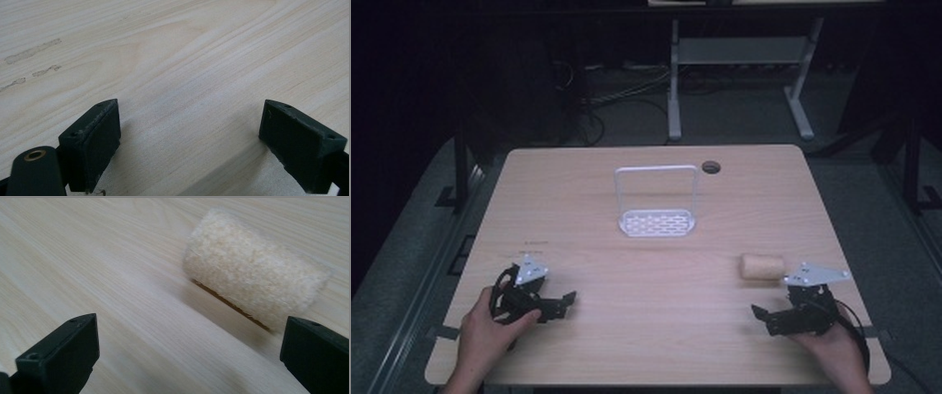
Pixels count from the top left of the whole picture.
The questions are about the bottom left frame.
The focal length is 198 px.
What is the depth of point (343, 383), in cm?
6.2
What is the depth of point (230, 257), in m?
0.12
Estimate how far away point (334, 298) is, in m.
0.15
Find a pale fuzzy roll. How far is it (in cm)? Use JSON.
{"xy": [254, 284], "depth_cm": 11.2}
